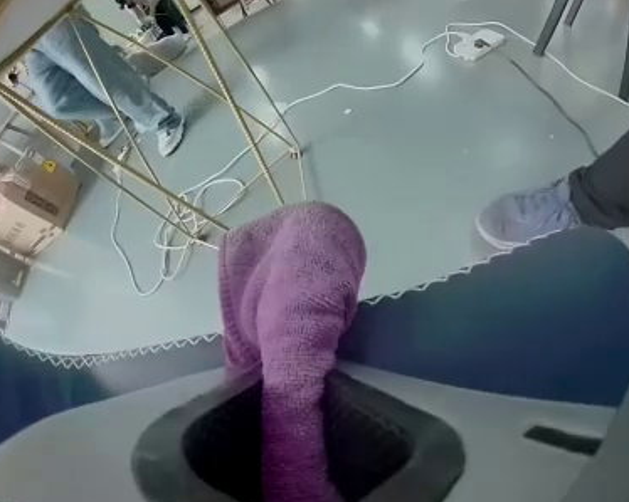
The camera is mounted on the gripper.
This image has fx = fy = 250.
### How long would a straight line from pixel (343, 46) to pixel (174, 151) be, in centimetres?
about 91.1 cm

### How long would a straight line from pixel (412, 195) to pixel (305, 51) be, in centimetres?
about 95.2 cm

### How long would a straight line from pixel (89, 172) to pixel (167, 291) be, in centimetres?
about 152.0 cm

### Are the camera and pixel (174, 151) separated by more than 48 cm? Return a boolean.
true

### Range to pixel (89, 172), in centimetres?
about 137.4 cm

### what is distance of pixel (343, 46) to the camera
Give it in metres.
about 0.919 m

